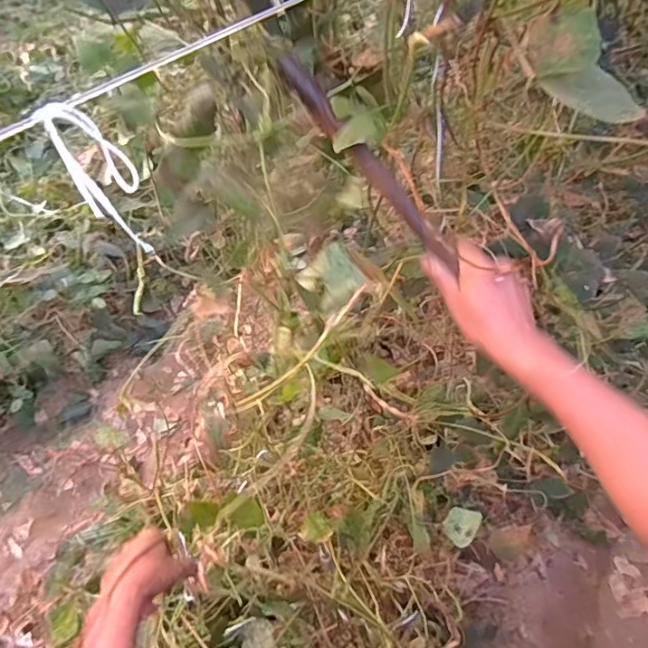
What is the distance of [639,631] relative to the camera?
1.352 metres

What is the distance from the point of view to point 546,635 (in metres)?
1.377

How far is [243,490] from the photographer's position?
886 millimetres

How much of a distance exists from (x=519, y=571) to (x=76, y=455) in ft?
4.996

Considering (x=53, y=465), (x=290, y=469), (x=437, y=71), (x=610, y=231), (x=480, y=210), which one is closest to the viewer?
(x=437, y=71)

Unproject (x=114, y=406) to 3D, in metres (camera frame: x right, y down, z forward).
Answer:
(-0.789, 0.312, 1.963)

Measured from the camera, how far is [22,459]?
1872 mm

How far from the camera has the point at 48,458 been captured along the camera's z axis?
1.877 metres

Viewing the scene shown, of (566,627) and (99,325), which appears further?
(99,325)

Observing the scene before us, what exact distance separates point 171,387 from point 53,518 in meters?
0.569

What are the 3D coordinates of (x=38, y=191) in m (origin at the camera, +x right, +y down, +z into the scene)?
(-1.397, -0.649, 2.550)

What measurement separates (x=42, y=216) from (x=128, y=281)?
0.537 meters

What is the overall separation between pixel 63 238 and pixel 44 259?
121mm

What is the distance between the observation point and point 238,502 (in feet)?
2.743

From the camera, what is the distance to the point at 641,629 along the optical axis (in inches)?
53.27

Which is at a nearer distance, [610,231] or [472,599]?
[472,599]

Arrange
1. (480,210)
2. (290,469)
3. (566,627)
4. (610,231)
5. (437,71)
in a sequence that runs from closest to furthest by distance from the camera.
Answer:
1. (437,71)
2. (480,210)
3. (290,469)
4. (566,627)
5. (610,231)

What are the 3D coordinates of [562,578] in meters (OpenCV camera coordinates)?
(0.668, 0.714, 1.460)

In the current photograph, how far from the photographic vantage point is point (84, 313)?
6.386 feet

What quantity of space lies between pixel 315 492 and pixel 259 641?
0.564 meters

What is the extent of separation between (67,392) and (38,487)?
0.353m

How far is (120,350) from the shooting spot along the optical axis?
2.035m

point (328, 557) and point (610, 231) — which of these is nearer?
point (328, 557)
